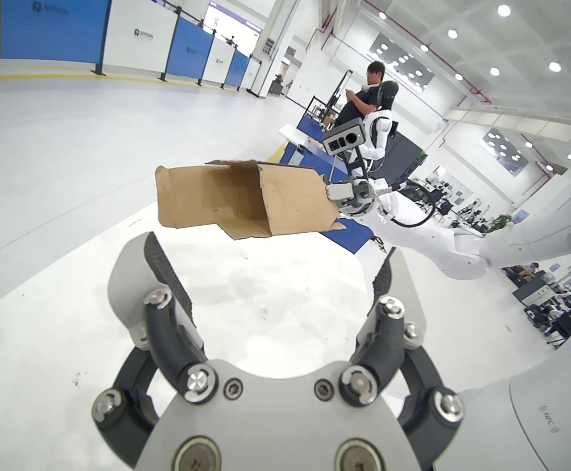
(1) Judging by the image, how wide do you think the brown cardboard carton is?
A. 8.4 cm B. 13.0 cm
Solution: A. 8.4 cm
(2) Whats the length of the brown cardboard carton
A. 9.4 cm B. 39.5 cm C. 19.3 cm
Solution: C. 19.3 cm
